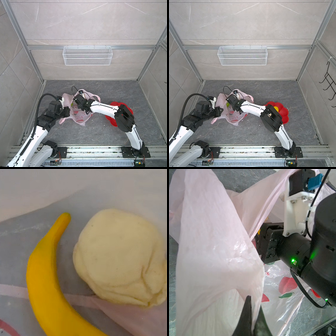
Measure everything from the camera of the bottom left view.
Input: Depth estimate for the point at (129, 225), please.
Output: 0.153 m, roughly.
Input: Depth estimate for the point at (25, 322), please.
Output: 0.175 m, roughly.
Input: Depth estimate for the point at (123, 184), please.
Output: 0.235 m, roughly.
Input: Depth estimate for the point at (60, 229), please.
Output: 0.185 m, roughly.
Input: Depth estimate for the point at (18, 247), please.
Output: 0.199 m, roughly.
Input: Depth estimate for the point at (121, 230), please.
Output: 0.150 m, roughly.
